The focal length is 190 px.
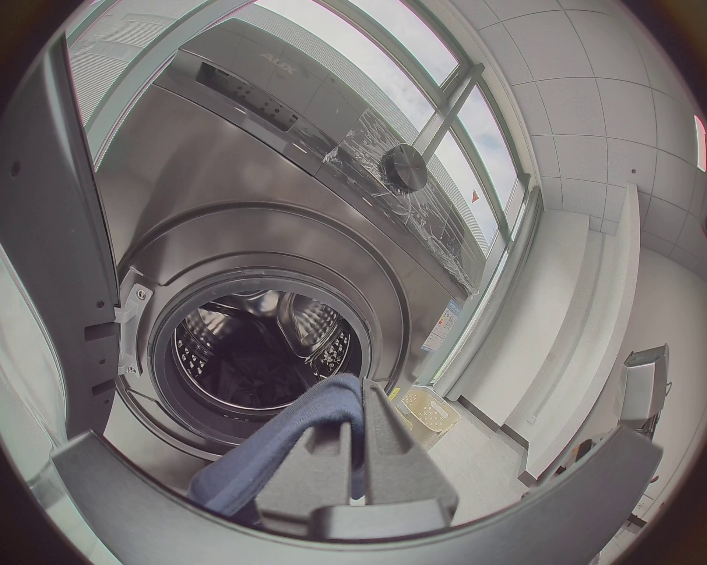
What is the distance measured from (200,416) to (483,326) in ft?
7.549

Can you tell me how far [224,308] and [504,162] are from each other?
8.746 feet

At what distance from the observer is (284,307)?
0.494m

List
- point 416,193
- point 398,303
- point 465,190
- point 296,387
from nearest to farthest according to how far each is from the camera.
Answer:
point 416,193 → point 398,303 → point 296,387 → point 465,190

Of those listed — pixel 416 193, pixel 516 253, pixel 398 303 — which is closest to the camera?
pixel 416 193

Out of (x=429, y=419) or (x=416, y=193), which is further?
(x=429, y=419)

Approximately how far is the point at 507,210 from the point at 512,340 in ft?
4.960

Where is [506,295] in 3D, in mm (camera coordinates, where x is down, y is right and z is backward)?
(159, 1808, -1877)

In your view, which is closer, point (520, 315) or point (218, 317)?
point (218, 317)

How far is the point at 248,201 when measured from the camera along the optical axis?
0.160m

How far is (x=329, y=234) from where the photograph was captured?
20.9cm

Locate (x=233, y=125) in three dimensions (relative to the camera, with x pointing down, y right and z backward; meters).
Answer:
(-0.145, -0.111, -0.128)

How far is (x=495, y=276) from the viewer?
6.442 feet

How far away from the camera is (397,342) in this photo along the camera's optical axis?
31.4 centimetres

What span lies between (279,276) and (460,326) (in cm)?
207.6

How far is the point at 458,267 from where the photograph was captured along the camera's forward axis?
0.306 m

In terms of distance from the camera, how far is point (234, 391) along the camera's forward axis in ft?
1.063

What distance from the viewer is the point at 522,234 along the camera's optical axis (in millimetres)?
1875

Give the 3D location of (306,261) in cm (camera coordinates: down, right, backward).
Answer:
(-2.3, -5.2, -21.1)

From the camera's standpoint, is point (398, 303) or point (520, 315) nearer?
point (398, 303)

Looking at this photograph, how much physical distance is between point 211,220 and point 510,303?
2.606m

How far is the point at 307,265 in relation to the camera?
21.3cm

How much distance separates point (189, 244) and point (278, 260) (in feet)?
0.306
